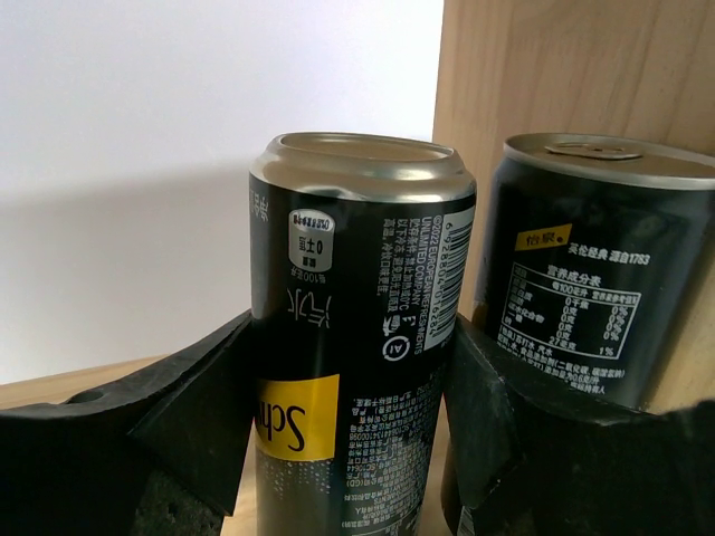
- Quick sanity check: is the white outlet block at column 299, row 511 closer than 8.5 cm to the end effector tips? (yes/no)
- no white outlet block in view
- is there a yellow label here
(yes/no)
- yes
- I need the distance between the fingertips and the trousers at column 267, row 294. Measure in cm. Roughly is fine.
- not visible
